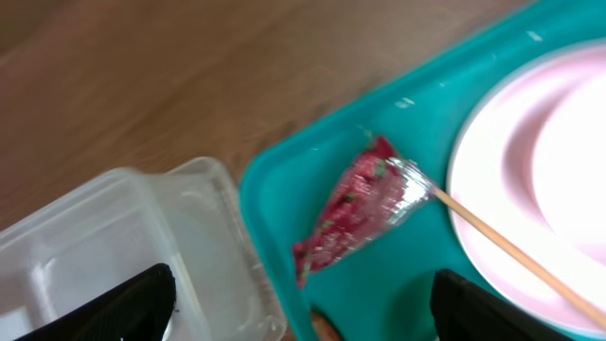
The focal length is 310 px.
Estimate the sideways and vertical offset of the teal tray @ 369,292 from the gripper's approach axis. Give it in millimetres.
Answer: Right by 56 mm; down by 135 mm.
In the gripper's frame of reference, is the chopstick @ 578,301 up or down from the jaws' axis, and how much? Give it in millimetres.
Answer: Down by 87 mm.
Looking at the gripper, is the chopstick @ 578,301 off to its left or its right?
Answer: Right.
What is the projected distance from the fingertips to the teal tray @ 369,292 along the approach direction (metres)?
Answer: 0.119 m.
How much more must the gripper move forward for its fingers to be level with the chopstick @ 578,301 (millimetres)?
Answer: 67 mm.
